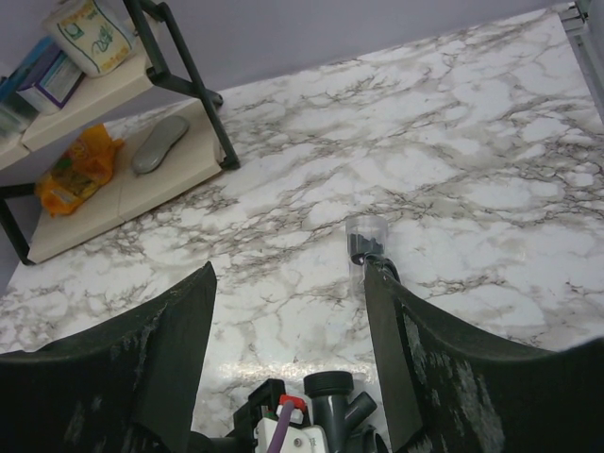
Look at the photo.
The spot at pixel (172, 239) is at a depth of 679 mm.
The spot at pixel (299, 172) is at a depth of 650 mm.
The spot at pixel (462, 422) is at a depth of 63 mm.
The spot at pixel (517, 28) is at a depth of 636 mm.
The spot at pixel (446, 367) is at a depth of 66 mm.
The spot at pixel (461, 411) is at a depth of 61 mm.
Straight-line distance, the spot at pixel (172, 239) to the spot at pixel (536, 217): 579 mm.
